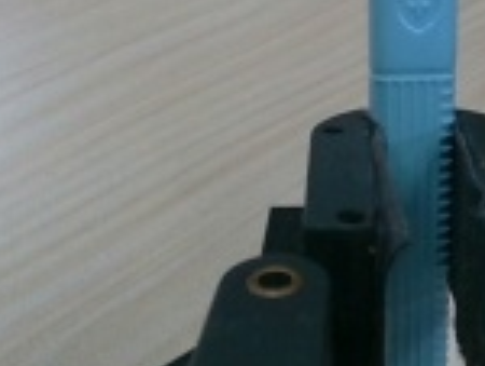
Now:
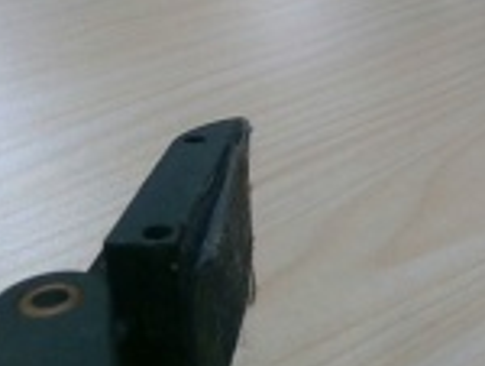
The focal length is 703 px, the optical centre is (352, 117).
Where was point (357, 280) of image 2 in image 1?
hidden
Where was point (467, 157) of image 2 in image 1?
hidden
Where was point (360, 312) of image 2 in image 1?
hidden
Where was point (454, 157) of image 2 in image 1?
hidden
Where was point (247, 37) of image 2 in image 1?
out of view
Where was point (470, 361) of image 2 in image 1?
out of view
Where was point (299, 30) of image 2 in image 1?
out of view
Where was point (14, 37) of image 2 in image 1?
out of view
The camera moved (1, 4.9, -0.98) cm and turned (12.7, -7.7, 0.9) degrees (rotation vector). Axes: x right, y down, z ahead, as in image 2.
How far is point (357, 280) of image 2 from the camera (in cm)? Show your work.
Match in image 1: hidden, so can't triangulate
Depth: about 18.3 cm
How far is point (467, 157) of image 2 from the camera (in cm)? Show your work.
Match in image 1: hidden, so can't triangulate
Depth: about 23.0 cm
